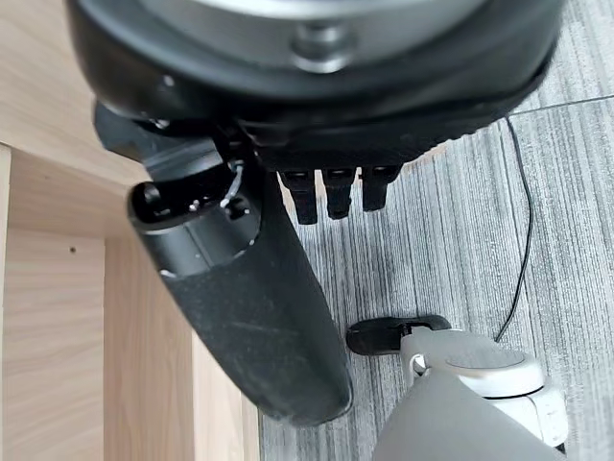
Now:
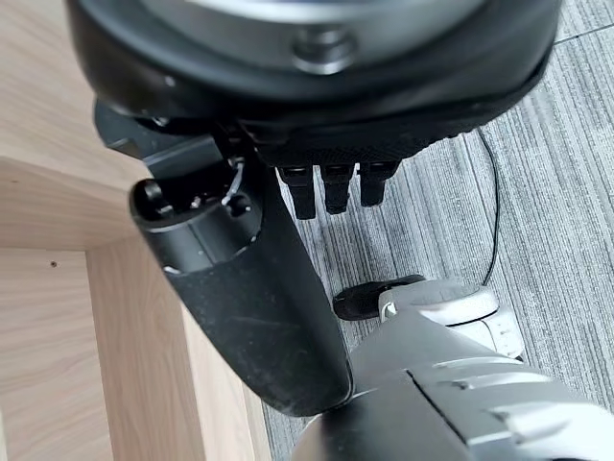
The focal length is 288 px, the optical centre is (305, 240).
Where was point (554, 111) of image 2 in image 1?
[610, 167]
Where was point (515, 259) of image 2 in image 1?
[546, 316]
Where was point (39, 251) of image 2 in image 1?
[61, 236]
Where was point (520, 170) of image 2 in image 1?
[565, 223]
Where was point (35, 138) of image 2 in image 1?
[76, 142]
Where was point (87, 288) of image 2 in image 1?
[102, 277]
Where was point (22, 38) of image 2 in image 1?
hidden
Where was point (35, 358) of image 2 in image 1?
[41, 344]
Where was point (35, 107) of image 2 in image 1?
[81, 112]
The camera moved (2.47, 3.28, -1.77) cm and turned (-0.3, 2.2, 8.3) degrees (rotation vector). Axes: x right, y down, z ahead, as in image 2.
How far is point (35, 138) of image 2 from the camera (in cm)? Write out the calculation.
Same point in image 1: (76, 142)
Lens distortion: small
Without the rotation = (76, 142) rotated by (0.3, -2.2, -8.3) degrees = (45, 173)
Disparity in y = 173 − 138 = 35 px
Pixels from centre = 173 − 240 = -67 px
Depth = (focal length × move down − pixels from centre × move ahead) ÷ disparity = (288 × 3.28 − (-67) × (-1.77)) ÷ 35 = (944.64 − 118.59) ÷ 35 = 826.05 ÷ 35 = 23.6 cm
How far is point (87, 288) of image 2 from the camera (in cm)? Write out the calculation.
Same point in image 1: (102, 277)
Lens distortion: small
Without the rotation = (102, 277) rotated by (0.3, -2.2, -8.3) degrees = (93, 307)
Disparity in y = 307 − 288 = 19 px
Pixels from centre = 307 − 240 = 67 px
Depth = (focal length × move down − pixels from centre × move ahead) ÷ disparity = (288 × 3.28 − 67 × (-1.77)) ÷ 19 = (944.64 − (-118.59)) ÷ 19 = 1063.23 ÷ 19 = 56.0 cm
